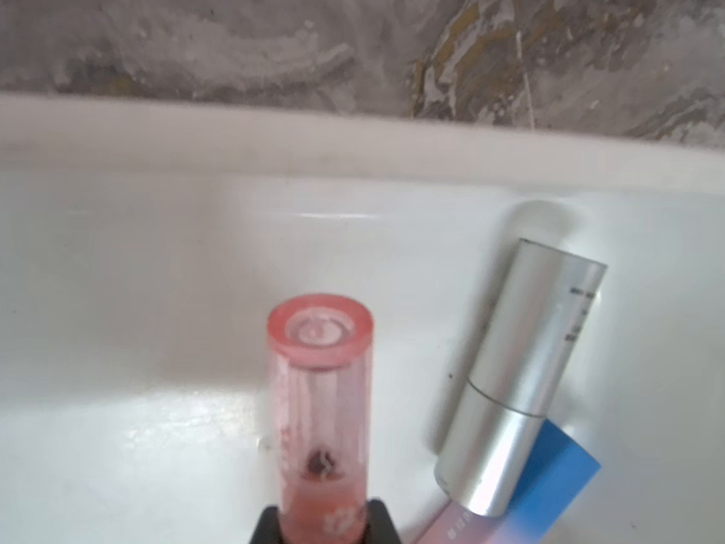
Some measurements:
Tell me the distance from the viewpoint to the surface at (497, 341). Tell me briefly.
Estimated at 0.123 m.
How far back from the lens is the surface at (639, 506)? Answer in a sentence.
The surface at (639, 506) sits about 0.140 m away.
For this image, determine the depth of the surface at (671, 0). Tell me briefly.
Depth: 0.130 m.
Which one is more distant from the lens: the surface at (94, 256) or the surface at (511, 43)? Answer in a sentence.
I'd go with the surface at (511, 43).
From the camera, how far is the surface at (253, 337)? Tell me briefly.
Somewhere near 0.111 m.
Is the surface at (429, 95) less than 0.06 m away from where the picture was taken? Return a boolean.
false
